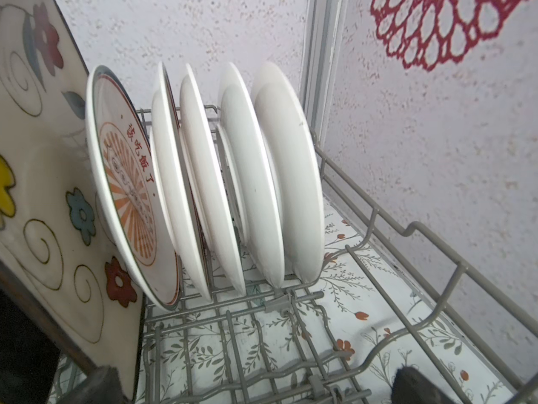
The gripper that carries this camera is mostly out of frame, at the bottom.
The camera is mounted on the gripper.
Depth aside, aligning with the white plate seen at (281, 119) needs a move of 0.017 meters right and 0.060 meters up.
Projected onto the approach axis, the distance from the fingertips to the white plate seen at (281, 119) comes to 0.121 meters.
